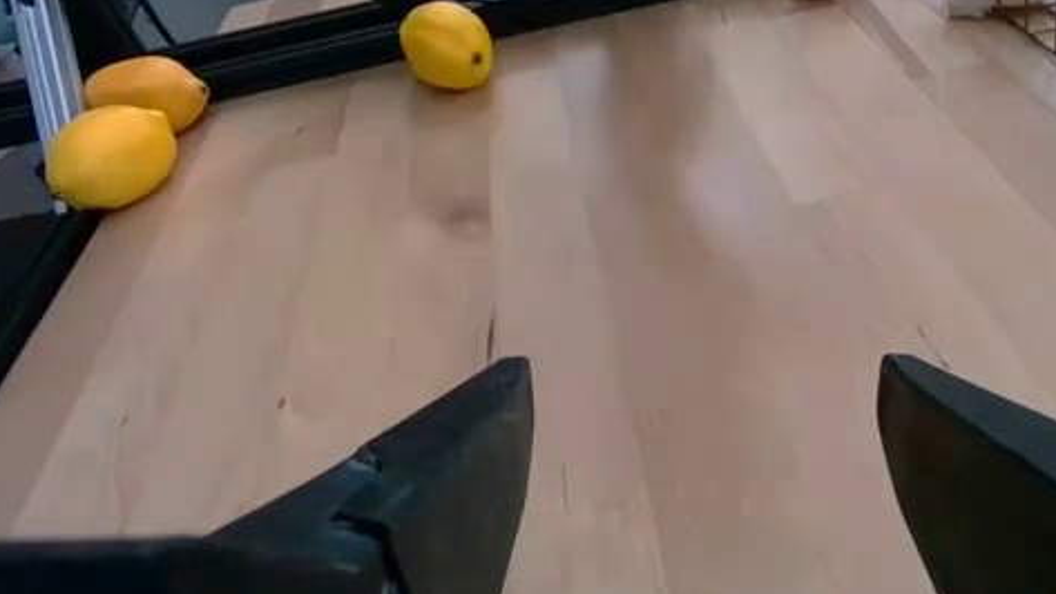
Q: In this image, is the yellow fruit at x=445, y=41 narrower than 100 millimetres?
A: Yes.
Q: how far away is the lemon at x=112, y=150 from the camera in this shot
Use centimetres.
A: Approximately 39.6 centimetres.
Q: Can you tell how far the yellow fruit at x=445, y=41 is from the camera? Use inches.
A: Roughly 17.3 inches from the viewpoint.
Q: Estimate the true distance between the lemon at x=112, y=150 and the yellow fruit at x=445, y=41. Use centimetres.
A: ~19.2 centimetres
